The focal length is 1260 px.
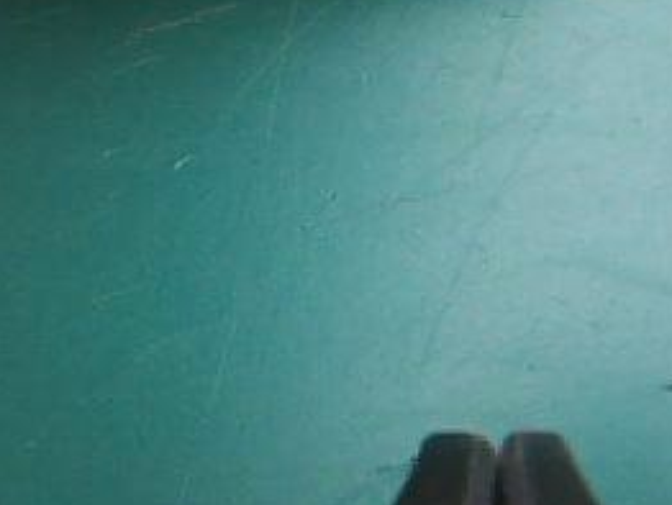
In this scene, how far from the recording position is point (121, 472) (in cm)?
21.4

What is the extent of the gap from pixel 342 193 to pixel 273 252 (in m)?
0.015

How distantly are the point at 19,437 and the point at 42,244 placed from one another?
3.2cm

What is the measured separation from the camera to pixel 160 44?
0.225m

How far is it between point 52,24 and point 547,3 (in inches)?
3.46

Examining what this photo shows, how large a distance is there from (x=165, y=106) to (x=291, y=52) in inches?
0.93

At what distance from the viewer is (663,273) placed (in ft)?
0.650

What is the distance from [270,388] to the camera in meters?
0.210

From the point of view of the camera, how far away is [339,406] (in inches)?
8.16

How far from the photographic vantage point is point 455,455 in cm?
11.3

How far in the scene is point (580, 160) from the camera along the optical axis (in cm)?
20.4

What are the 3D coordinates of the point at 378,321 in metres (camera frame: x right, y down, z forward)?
(0.007, 0.011, 0.208)

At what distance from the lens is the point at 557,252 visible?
0.665 ft

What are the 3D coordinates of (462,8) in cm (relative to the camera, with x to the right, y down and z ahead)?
(2.1, -4.2, 21.3)

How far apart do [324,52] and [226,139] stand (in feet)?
0.073

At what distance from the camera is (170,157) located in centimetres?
22.1

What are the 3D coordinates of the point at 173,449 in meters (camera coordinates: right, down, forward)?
(-0.026, 0.032, 0.212)

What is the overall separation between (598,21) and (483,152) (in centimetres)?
2.9
